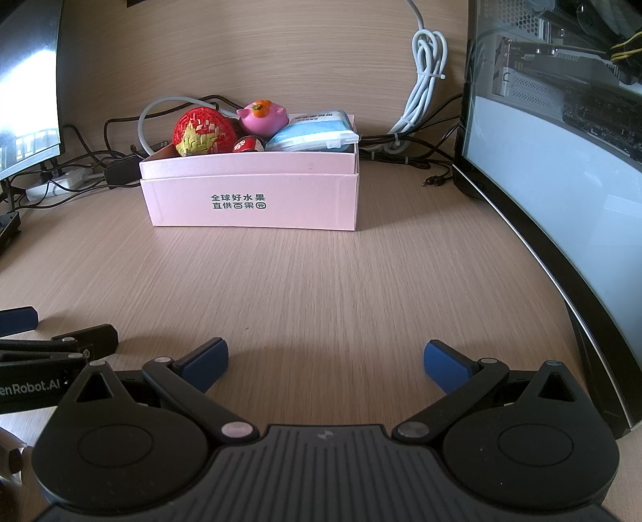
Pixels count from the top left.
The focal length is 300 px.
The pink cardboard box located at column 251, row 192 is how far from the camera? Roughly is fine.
24 centimetres
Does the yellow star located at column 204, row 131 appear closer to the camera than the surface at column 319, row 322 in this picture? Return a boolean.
false
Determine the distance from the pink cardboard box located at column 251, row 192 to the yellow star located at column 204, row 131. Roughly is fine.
9 centimetres
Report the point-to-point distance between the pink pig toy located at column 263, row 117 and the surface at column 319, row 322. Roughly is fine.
21 centimetres
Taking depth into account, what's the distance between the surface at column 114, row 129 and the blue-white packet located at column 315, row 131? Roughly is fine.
42 centimetres
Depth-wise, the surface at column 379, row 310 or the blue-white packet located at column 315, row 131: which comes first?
the surface at column 379, row 310
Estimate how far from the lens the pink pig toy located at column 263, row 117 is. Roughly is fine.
26 centimetres
